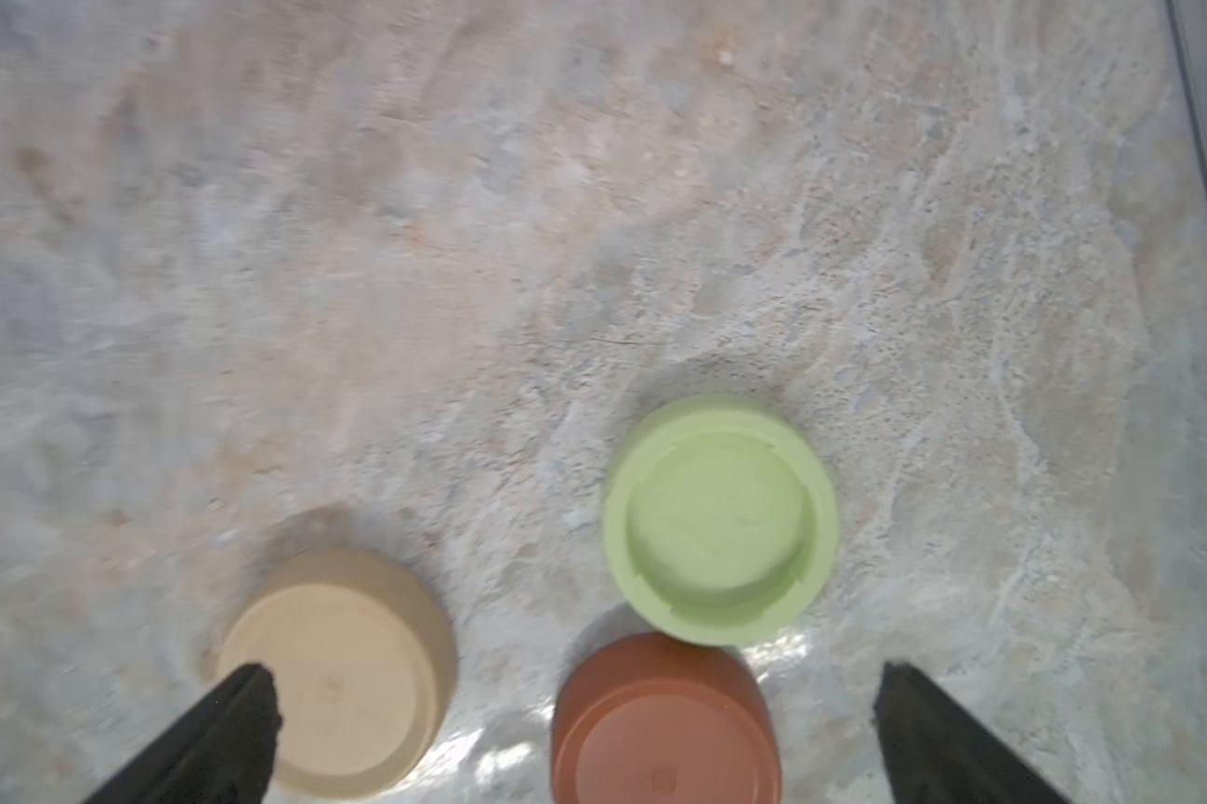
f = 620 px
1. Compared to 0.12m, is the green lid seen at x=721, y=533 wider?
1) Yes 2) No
2)
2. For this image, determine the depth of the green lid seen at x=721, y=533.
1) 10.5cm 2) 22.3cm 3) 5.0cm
2)
